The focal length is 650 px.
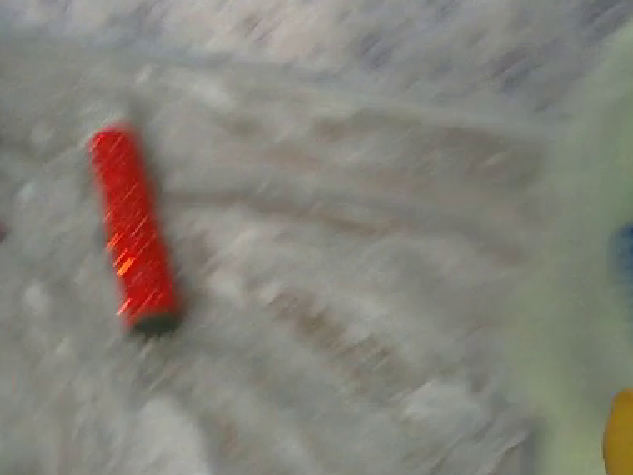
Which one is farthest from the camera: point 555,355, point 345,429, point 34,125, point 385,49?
point 34,125

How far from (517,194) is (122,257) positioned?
30.3 cm

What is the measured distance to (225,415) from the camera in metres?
0.44

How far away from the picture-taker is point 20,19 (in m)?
0.70

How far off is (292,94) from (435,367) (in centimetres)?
28.0

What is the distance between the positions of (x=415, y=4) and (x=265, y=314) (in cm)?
26.9

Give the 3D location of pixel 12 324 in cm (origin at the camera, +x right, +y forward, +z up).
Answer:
(-23.6, 49.8, -6.7)

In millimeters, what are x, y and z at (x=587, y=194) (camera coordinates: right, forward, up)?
(70, 172, 11)

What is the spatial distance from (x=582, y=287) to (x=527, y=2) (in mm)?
379

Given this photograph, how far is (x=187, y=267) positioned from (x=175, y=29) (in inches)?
10.36

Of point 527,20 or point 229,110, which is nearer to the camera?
point 527,20

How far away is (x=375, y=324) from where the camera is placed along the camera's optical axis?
466 millimetres

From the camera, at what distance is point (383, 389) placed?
44.1 centimetres

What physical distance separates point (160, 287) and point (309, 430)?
5.56 inches

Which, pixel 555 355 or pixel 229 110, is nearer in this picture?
pixel 555 355

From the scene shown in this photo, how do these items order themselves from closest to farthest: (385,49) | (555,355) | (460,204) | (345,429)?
(555,355) < (345,429) < (460,204) < (385,49)

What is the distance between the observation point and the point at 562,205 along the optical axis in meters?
0.17

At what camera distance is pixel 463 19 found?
504mm

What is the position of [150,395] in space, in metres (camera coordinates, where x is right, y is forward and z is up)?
(-0.116, 0.457, -0.109)

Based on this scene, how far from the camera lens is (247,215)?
52.7 cm

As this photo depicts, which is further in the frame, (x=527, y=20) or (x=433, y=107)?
(x=433, y=107)

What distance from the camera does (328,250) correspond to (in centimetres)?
50.0

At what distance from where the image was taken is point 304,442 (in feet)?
1.41
